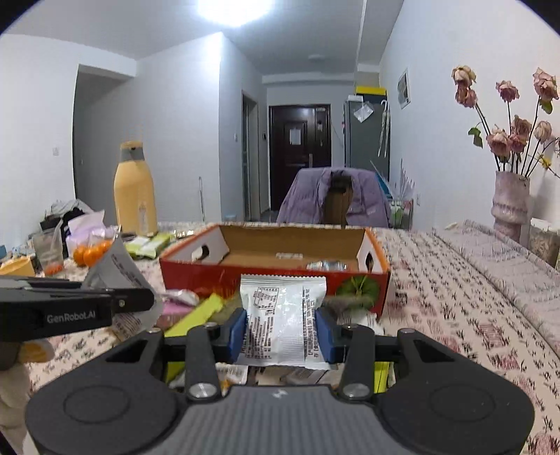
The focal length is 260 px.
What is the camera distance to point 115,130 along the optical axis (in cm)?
287.5

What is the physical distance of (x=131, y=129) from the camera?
283.2 centimetres

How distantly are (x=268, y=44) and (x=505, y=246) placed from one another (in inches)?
146.27

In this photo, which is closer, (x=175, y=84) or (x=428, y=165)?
(x=428, y=165)

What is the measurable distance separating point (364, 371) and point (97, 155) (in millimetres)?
4381

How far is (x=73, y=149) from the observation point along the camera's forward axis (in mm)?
3086

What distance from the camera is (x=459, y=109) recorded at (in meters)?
0.986

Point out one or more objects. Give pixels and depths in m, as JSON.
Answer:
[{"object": "table", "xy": [455, 298], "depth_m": 0.364}, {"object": "silver-white packet", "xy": [284, 315], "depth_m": 0.133}, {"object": "red-orange cardboard box", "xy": [222, 278], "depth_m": 0.348}]

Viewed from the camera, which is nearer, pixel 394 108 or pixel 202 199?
pixel 394 108

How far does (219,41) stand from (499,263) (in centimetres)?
339.5

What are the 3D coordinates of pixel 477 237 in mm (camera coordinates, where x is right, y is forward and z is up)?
(612, 644, 50)

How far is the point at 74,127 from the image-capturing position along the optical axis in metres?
2.961

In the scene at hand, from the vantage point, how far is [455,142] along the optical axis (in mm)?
1105

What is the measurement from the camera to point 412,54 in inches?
57.91

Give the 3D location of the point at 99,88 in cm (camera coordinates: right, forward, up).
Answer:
(-280.6, 268.5, 255.4)

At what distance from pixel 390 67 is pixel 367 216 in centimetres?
236.0

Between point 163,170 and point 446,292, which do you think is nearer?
point 446,292

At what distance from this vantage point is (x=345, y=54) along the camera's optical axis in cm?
294.6
